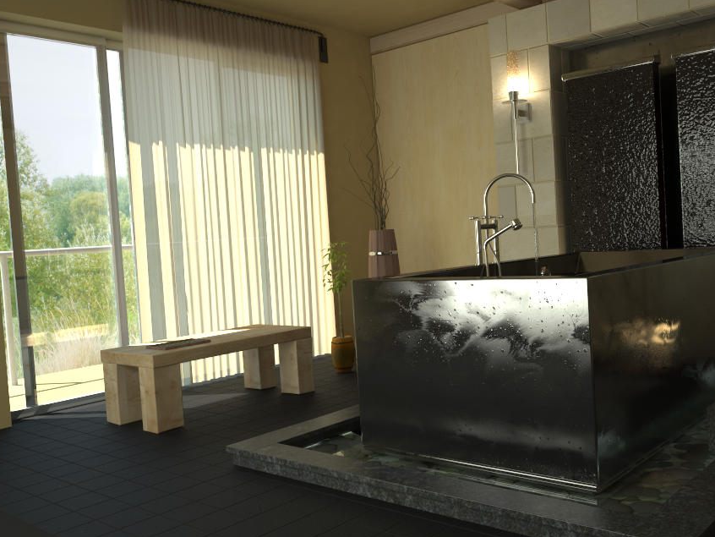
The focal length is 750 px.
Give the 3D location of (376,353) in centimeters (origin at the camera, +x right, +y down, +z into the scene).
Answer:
(8, 35, 311)

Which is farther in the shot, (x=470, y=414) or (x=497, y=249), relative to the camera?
(x=497, y=249)

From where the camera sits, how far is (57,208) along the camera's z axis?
461 cm

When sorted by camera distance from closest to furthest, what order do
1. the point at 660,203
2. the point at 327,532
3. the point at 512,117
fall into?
1. the point at 327,532
2. the point at 660,203
3. the point at 512,117

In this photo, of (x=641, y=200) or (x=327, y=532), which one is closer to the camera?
(x=327, y=532)

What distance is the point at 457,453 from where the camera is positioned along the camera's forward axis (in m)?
2.87

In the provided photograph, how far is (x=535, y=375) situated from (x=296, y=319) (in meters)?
3.35

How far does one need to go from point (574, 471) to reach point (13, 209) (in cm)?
349

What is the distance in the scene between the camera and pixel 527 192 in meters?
5.24

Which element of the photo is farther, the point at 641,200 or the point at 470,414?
the point at 641,200

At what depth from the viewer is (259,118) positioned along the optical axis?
18.2 feet

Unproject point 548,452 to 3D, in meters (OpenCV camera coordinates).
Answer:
(0.67, 0.64, 2.60)

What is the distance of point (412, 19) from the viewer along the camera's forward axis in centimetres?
608

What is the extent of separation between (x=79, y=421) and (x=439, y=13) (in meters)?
4.02

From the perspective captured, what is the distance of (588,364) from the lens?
2.48 m

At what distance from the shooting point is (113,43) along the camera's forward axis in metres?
4.94

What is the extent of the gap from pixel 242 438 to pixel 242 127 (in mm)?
2580

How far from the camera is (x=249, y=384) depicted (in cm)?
484

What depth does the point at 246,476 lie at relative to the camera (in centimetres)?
302

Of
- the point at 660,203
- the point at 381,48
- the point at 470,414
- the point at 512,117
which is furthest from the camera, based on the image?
the point at 381,48

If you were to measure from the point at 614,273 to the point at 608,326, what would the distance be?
0.62ft

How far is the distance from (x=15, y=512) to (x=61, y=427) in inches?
54.7

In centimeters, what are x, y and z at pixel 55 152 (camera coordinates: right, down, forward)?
(-184, -71, 461)
